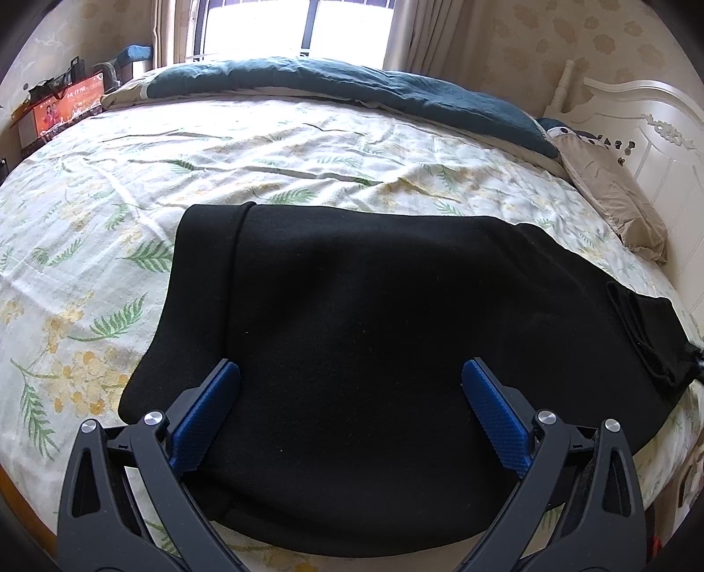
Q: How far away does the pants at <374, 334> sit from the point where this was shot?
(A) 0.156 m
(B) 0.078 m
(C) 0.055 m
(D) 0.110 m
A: (D)
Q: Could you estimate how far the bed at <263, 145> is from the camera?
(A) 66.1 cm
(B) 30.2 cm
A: (B)
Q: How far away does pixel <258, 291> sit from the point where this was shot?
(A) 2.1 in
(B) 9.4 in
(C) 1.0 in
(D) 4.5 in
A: (D)
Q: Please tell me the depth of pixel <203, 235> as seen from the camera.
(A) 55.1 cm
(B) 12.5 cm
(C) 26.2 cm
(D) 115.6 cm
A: (B)
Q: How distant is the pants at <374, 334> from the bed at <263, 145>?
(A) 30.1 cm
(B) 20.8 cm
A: (A)
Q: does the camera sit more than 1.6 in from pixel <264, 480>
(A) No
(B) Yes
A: (B)
